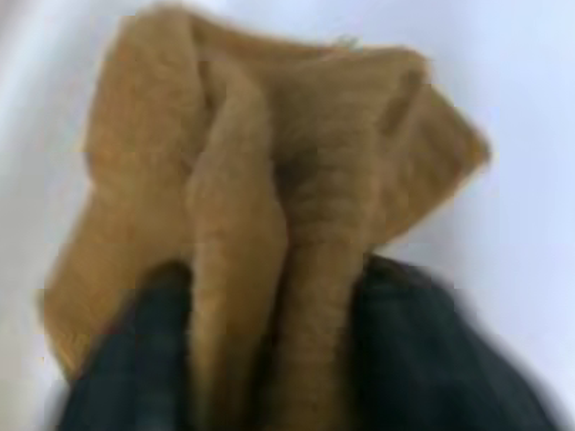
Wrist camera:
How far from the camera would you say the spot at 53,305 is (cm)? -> Its depth is about 10.6 centimetres.
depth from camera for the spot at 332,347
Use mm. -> Maybe 74 millimetres.
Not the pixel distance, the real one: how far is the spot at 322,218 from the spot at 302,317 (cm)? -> My estimate is 1.4 centimetres.
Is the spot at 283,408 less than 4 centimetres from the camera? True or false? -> false
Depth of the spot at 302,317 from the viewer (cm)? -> Maybe 7.4 centimetres.
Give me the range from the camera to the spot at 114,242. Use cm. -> Approximately 10.1 centimetres.
